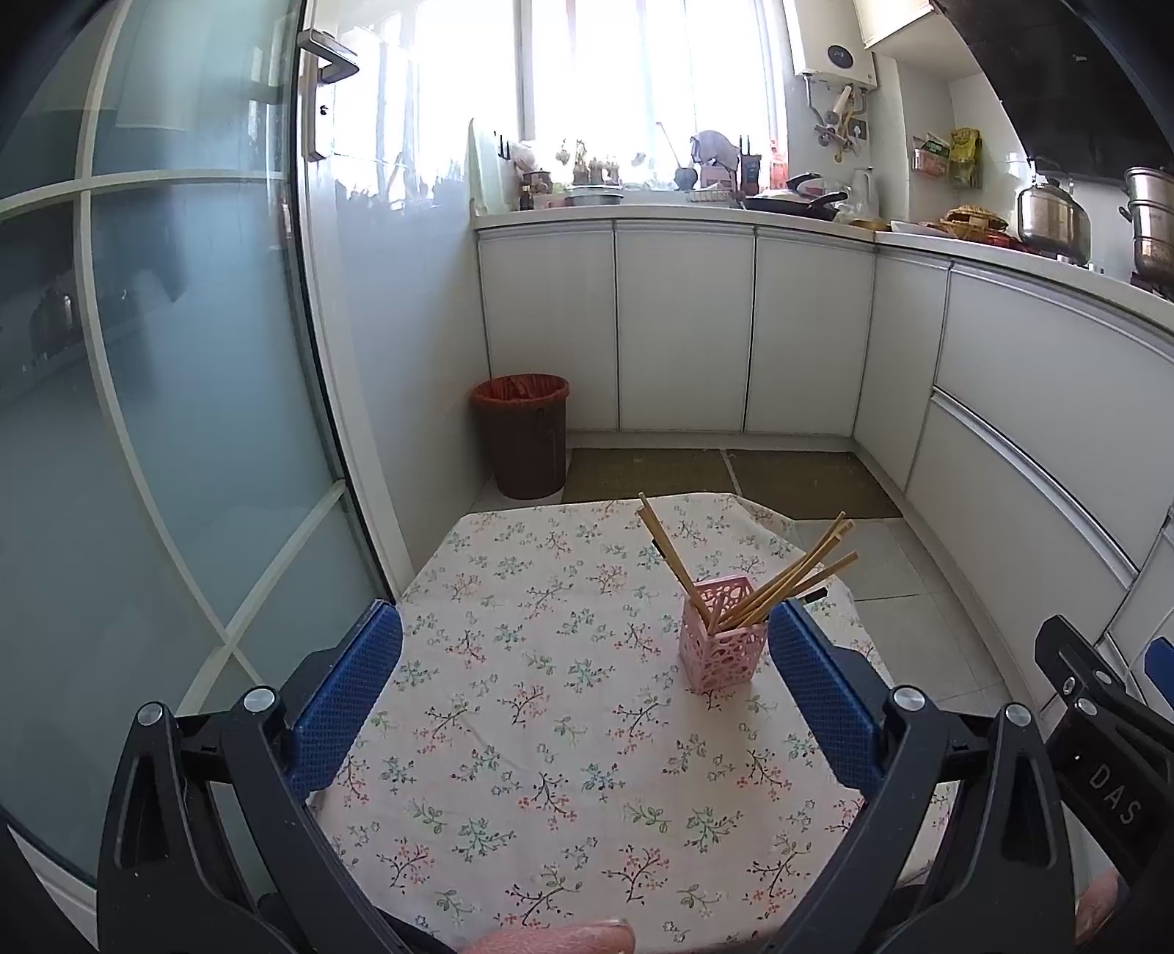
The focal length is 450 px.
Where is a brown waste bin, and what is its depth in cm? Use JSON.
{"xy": [519, 412], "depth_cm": 112.7}
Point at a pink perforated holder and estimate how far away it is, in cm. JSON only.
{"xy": [719, 660], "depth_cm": 41.4}
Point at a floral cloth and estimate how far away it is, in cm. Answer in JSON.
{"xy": [536, 770], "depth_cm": 36.8}
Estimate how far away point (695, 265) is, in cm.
115.9
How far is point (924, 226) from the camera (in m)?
1.023
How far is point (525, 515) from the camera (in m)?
0.740
